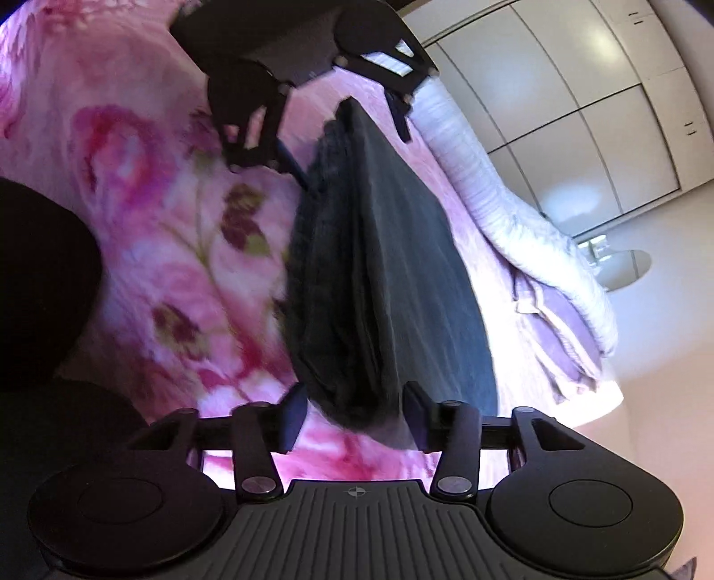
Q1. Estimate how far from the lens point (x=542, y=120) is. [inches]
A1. 62.3 in.

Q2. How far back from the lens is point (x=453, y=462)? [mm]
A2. 67 mm.

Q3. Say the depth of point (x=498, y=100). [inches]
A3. 63.5 in.

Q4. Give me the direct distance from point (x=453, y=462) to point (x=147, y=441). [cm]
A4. 7.3 cm.

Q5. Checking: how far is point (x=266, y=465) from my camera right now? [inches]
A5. 2.6 in.

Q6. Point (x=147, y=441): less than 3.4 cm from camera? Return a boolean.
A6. False

